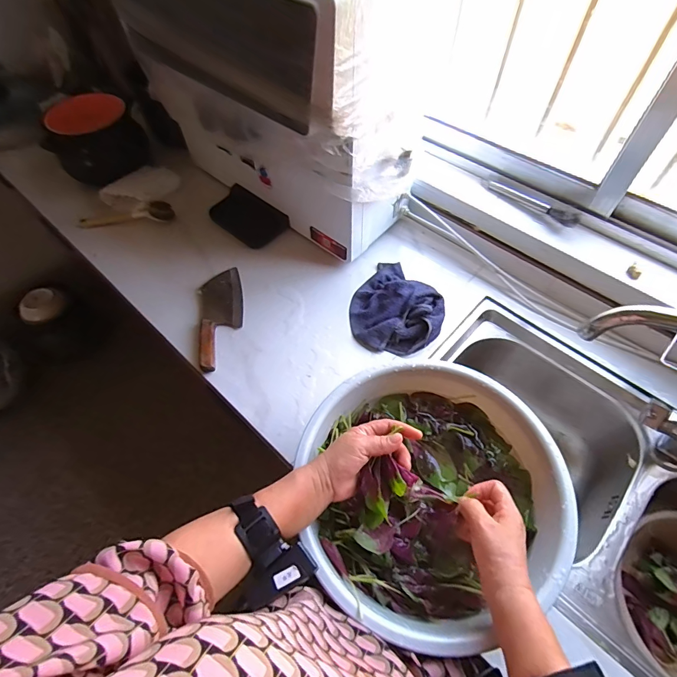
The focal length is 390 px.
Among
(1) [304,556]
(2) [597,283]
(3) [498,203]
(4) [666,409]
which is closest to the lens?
(1) [304,556]

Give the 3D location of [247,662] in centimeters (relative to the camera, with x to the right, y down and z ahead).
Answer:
(-5.2, 18.4, 21.9)

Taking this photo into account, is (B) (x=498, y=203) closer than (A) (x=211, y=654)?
No

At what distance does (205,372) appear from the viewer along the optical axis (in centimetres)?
68.0

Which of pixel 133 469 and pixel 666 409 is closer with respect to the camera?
pixel 666 409

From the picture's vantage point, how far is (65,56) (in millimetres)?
1113

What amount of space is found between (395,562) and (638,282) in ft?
1.987

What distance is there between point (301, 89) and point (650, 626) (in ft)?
3.162

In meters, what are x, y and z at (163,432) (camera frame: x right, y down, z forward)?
(-0.651, 0.350, 1.439)

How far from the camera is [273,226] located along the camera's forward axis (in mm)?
867

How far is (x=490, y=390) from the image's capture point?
53.5 centimetres

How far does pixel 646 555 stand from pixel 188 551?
76.6cm

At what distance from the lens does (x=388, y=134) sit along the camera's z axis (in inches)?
25.07

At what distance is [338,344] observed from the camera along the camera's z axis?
719mm

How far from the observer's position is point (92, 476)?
4.443ft

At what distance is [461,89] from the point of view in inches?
30.47

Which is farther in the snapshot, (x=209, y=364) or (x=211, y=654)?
(x=209, y=364)

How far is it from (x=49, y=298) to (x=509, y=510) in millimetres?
1585

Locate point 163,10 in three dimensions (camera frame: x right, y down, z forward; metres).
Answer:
(-0.272, -0.509, 0.600)

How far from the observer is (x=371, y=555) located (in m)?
0.463

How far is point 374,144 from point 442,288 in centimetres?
31.0

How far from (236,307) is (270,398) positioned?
0.210 metres

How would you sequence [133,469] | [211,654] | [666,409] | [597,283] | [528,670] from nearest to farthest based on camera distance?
[211,654], [528,670], [666,409], [597,283], [133,469]
